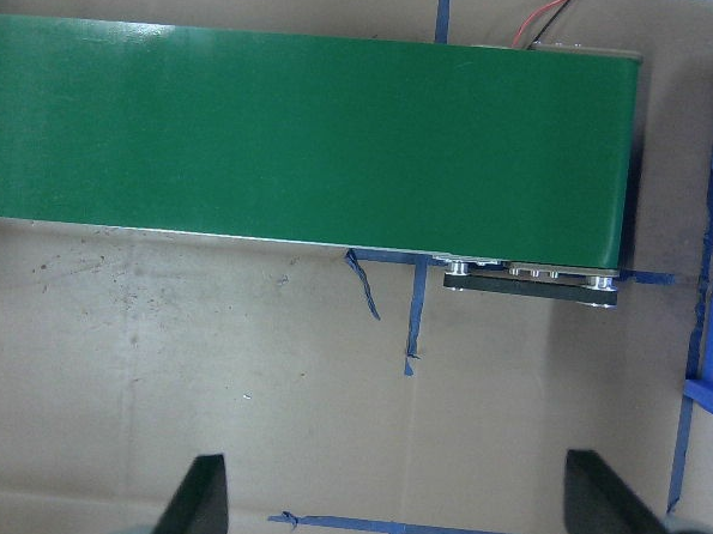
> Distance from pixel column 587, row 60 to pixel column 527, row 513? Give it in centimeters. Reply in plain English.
About 36.9 cm.
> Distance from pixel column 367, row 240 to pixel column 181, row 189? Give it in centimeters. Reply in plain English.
About 14.0 cm.
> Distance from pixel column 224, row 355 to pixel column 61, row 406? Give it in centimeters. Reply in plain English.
About 15.4 cm.
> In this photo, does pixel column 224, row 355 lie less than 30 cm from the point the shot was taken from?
no
